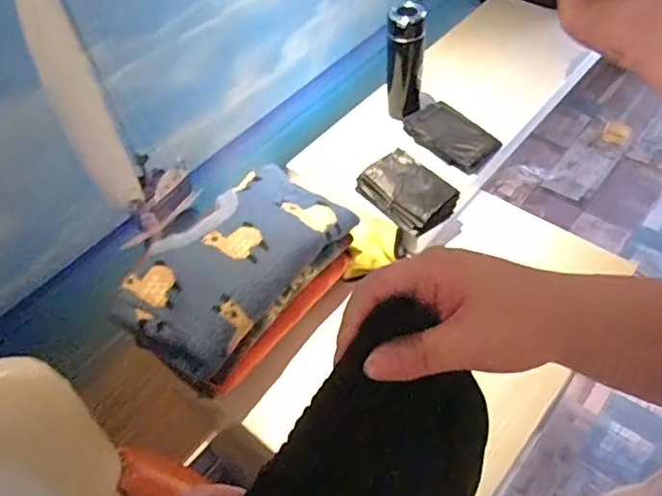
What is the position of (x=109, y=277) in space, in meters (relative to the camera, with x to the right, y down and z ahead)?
(-0.357, 0.047, 0.927)

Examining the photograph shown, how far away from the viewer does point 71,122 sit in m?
0.749

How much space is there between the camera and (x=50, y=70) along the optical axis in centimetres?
69.6

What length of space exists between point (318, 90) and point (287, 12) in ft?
0.637

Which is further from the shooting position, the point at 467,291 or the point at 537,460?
the point at 537,460

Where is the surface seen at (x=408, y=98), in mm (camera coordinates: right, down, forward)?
(146, -283, 1088)

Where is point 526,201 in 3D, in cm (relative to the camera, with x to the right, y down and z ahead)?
(67.4, -16.1, 198.3)

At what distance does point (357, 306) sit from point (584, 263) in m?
0.850

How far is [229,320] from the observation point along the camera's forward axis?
73.3 centimetres

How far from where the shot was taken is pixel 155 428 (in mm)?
1303

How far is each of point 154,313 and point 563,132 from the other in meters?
1.887

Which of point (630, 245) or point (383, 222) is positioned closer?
point (383, 222)

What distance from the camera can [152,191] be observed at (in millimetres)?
905

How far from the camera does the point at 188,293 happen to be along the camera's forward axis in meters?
0.760

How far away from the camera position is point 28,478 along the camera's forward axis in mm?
704

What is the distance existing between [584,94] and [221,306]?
208.8 cm

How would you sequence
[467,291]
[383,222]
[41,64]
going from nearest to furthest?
[467,291] < [41,64] < [383,222]

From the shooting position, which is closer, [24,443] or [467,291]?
[467,291]

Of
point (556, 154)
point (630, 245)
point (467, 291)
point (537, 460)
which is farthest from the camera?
point (556, 154)

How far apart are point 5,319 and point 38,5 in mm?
455

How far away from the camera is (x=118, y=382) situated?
1.292 metres

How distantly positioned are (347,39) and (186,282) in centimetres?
62.9

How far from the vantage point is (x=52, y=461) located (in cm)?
72.7
